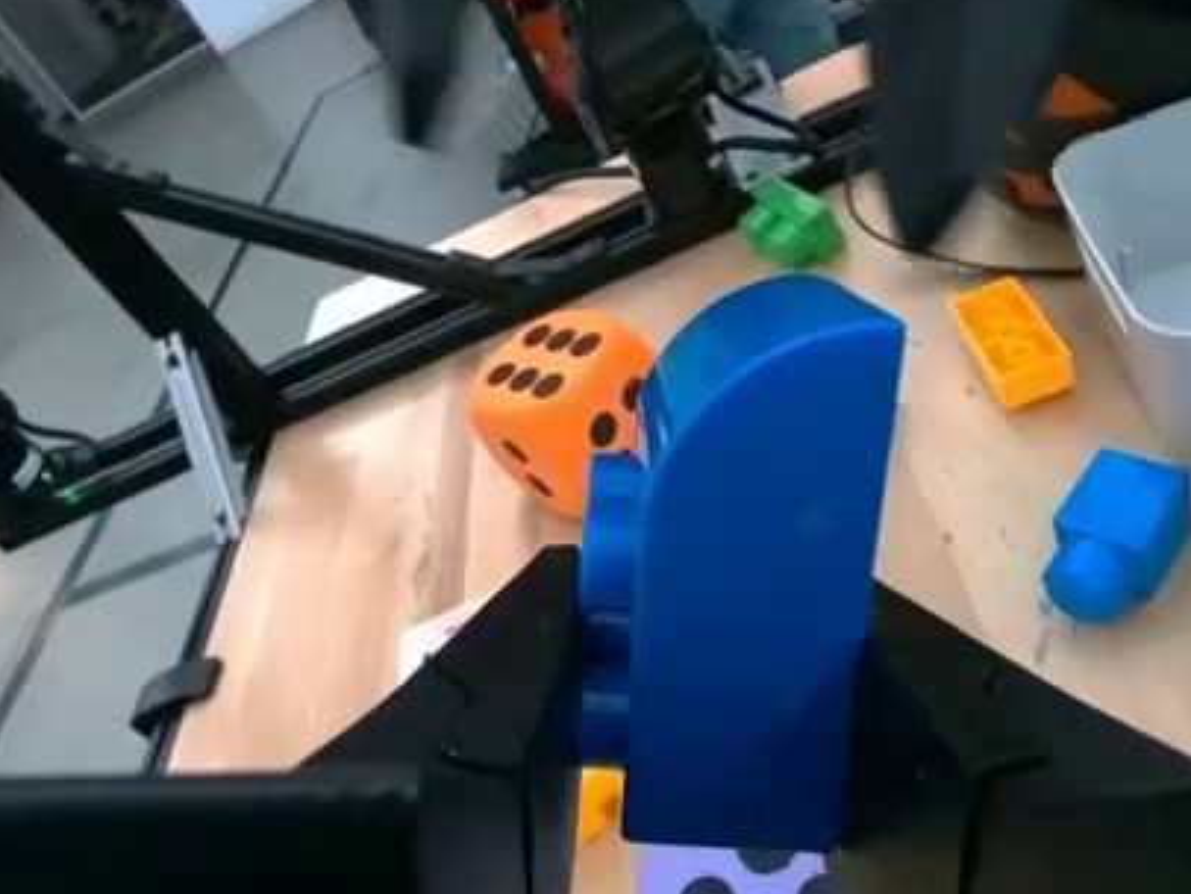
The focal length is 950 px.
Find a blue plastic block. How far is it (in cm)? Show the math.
Pixel: (1127, 516)
Edges: (1070, 612), (1160, 463)
Size in pixels = sqrt((1160 - 1070)^2 + (612 - 463)^2) = 174 px
Physical size ≈ 6.2 cm
Distance = focal length * physical size / size in pixels = 950 * 6.2 / 174 = 33.9 cm
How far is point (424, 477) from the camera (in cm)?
59.6
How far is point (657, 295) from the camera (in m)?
0.621
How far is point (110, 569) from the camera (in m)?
2.533
